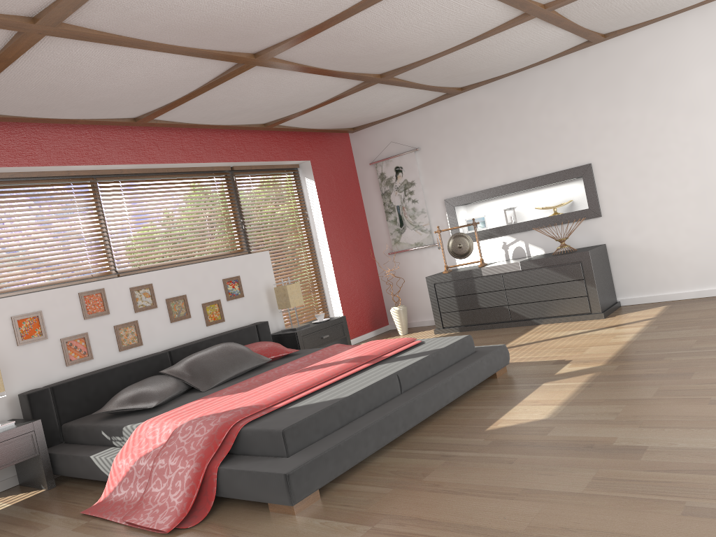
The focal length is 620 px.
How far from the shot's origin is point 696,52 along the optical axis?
5165 mm

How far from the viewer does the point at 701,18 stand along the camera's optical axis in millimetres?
5110

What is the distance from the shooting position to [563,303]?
5.60m

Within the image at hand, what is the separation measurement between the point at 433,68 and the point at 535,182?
174cm

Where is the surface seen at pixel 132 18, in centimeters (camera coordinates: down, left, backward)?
(-122, 110, -302)

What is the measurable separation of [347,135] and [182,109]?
2947 mm

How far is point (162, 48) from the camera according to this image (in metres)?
3.48

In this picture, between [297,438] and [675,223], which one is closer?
[297,438]

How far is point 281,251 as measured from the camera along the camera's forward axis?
6522mm

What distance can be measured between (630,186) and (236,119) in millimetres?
3569

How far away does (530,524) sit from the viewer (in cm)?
210

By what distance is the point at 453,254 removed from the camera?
21.1 ft

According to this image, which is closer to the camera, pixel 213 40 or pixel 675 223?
pixel 213 40

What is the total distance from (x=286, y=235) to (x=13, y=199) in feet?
8.97

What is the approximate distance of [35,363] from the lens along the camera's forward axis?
4196 mm

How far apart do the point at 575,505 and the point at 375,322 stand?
520cm

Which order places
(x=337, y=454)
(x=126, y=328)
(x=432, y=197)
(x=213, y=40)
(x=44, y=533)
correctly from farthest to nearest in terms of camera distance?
(x=432, y=197) → (x=126, y=328) → (x=213, y=40) → (x=44, y=533) → (x=337, y=454)

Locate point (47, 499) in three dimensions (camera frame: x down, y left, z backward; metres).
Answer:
(1.32, 1.78, -3.54)

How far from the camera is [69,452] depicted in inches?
149

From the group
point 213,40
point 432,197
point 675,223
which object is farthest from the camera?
point 432,197

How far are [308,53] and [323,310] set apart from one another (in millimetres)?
3376

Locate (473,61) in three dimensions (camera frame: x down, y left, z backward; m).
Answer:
(-1.68, -0.94, -5.05)

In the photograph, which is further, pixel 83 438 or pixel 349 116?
pixel 349 116
